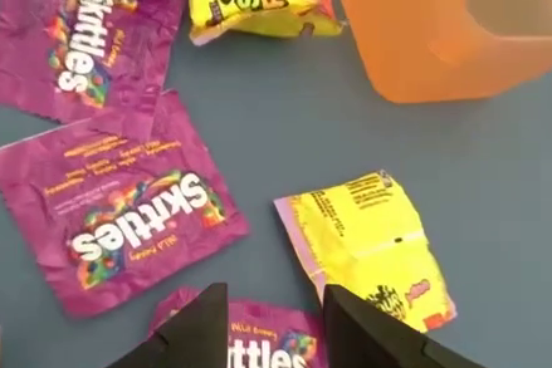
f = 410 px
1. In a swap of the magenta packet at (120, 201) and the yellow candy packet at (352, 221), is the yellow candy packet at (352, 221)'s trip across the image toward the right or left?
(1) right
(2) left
(2)
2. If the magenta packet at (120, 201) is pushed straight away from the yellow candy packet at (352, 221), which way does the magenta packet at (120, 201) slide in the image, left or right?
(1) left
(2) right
(1)
